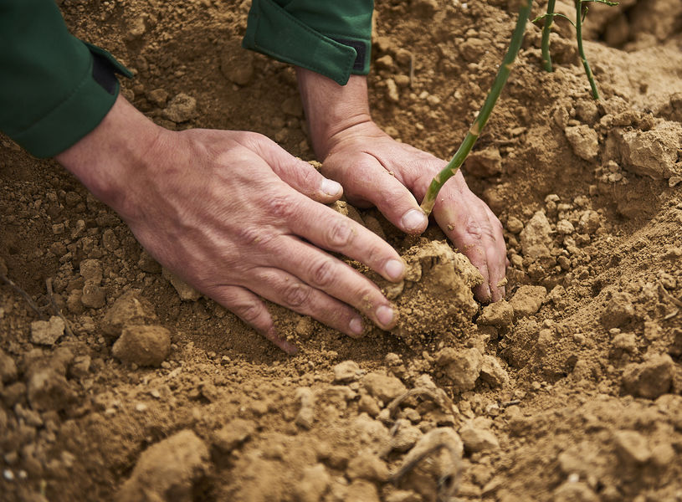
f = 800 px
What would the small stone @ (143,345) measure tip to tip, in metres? 0.037
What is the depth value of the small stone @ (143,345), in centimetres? 50.9
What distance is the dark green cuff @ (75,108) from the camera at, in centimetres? 50.9
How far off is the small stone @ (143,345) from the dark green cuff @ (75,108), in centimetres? 15.6
